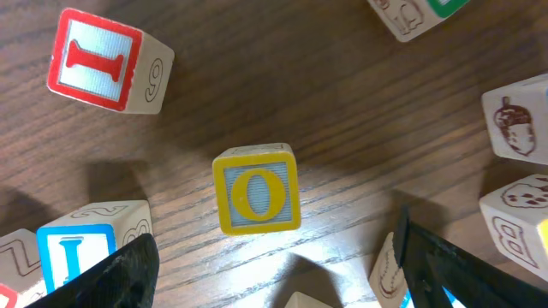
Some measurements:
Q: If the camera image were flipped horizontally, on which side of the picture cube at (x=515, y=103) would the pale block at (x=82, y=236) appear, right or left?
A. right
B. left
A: A. right
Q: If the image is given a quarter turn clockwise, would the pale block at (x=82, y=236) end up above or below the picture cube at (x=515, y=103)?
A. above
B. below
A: A. above
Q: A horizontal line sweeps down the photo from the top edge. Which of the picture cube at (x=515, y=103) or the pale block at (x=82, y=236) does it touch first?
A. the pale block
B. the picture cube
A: B. the picture cube
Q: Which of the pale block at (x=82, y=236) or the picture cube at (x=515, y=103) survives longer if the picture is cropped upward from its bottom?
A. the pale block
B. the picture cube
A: B. the picture cube
